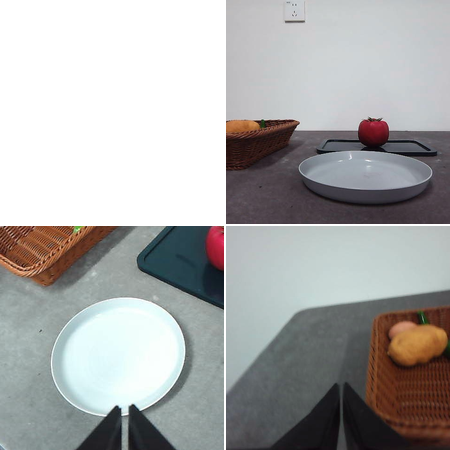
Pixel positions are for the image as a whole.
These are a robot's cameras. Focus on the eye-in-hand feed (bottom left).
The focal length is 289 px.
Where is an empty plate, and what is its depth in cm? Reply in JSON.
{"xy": [118, 355], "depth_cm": 40.7}
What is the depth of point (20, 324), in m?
0.48
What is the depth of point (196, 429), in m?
0.34
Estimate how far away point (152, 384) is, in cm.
37.5
